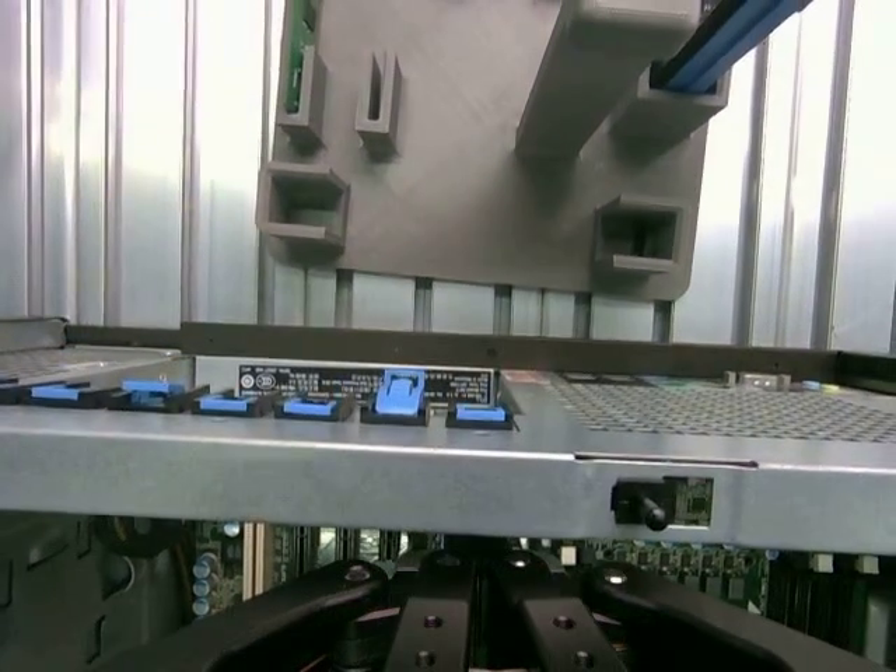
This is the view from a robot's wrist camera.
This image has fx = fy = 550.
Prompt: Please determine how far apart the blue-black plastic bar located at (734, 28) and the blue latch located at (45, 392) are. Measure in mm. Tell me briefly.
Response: 222 millimeters

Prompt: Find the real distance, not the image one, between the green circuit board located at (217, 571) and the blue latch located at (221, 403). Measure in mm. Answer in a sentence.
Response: They're about 170 millimeters apart.

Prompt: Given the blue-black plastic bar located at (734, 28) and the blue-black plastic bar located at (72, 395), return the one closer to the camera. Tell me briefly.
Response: The blue-black plastic bar located at (72, 395).

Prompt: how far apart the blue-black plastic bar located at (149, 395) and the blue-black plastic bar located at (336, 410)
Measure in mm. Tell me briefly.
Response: About 47 millimeters apart.

